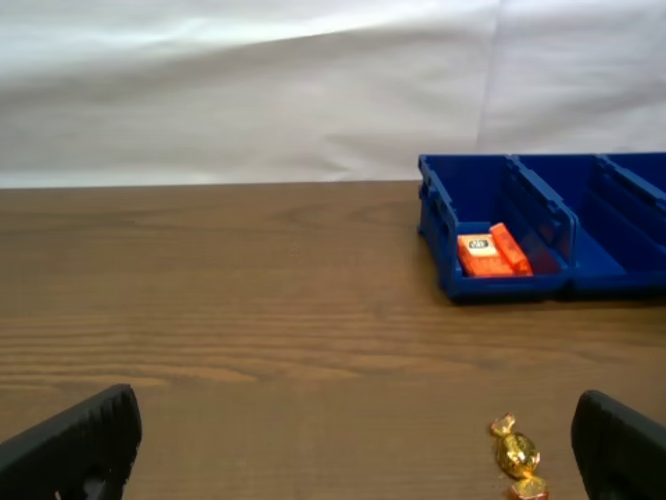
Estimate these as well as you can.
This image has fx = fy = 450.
The spot at pixel (373, 120) appears at a camera distance of 57.3 cm.
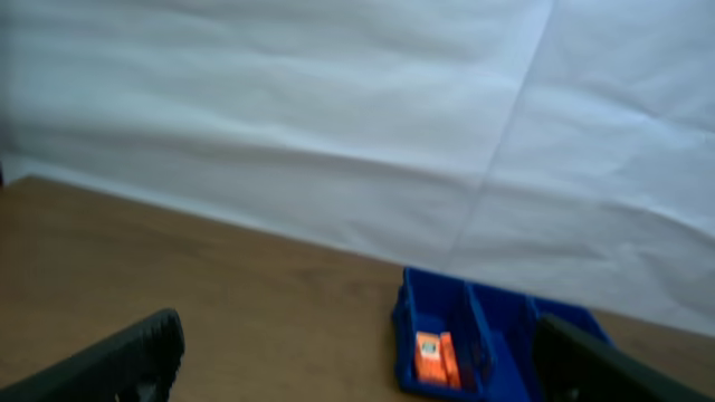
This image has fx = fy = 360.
The spot at pixel (249, 79) appears at a camera distance of 59.5 cm.
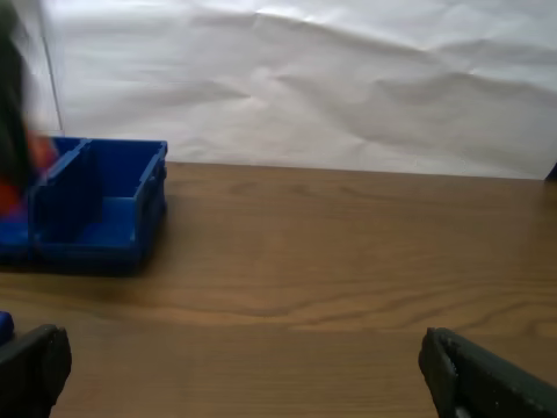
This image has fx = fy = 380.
The spot at pixel (50, 279) appears at a camera distance of 34.3 cm.
